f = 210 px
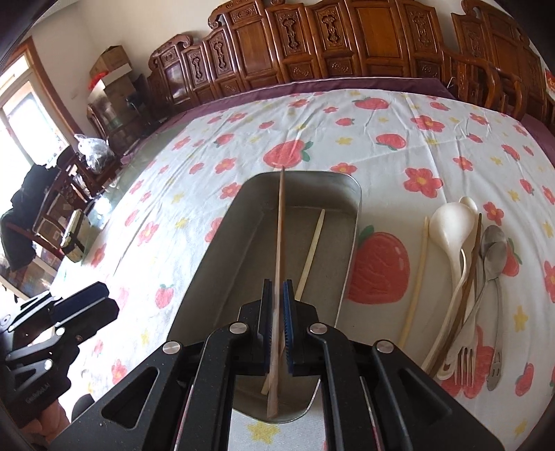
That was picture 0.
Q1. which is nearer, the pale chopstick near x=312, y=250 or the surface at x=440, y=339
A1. surface at x=440, y=339

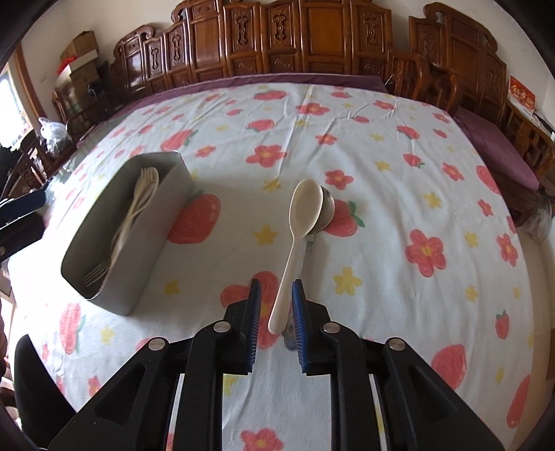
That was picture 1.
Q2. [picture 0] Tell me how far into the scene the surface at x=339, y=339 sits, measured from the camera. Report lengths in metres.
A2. 0.070

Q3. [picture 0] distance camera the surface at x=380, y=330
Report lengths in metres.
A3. 0.148

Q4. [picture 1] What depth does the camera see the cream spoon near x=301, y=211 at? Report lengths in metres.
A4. 0.212

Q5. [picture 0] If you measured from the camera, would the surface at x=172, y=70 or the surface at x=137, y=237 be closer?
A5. surface at x=137, y=237

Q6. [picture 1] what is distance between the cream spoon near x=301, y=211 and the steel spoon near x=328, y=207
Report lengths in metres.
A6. 0.028

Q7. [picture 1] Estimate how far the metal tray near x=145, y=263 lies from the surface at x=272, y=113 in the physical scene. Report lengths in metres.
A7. 0.348

